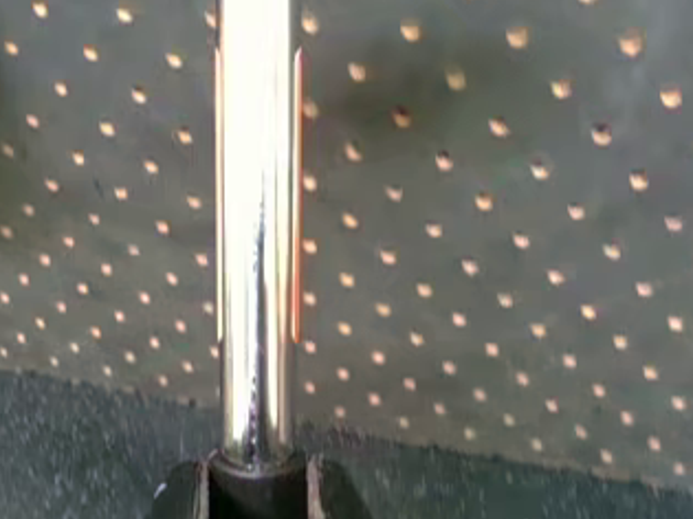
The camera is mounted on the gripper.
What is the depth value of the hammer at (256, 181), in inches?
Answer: Roughly 3.1 in.
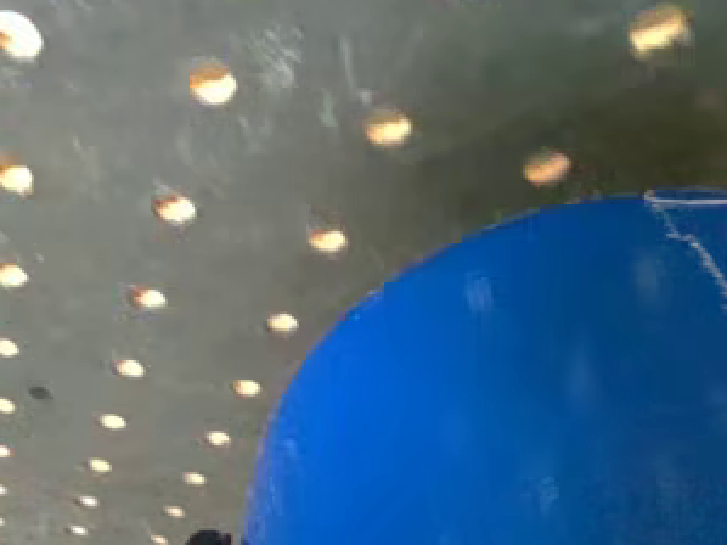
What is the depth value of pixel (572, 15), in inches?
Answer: Roughly 3.3 in.
